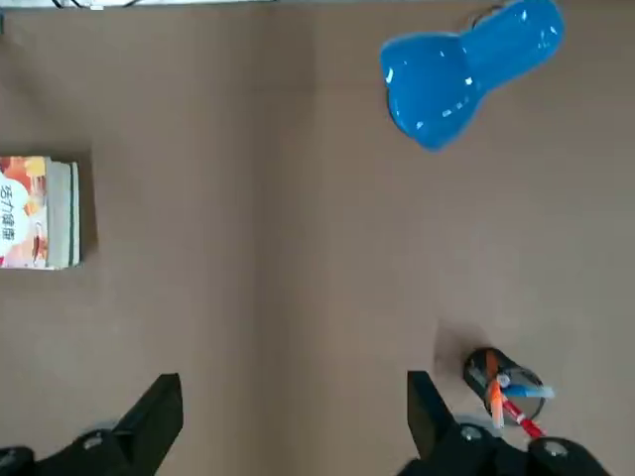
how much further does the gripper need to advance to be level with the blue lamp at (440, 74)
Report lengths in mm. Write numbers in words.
One hundred eighty millimetres
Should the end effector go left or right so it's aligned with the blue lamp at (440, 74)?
Right
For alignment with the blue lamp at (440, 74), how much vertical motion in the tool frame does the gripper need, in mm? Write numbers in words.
One hundred seventy-one millimetres up
